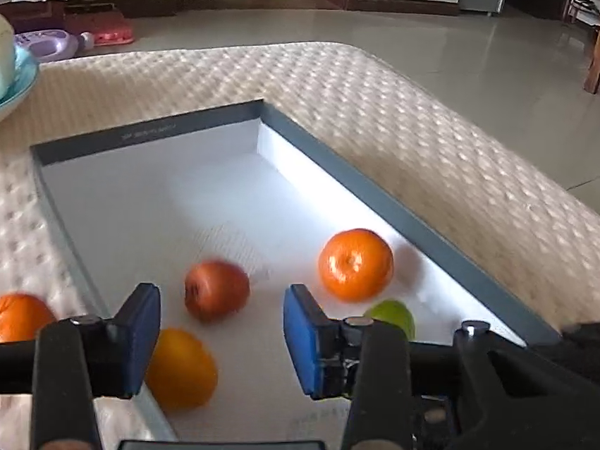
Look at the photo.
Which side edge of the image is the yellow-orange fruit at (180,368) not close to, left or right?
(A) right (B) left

(A)

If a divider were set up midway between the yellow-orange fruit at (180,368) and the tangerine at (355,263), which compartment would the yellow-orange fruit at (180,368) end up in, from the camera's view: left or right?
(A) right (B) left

(B)

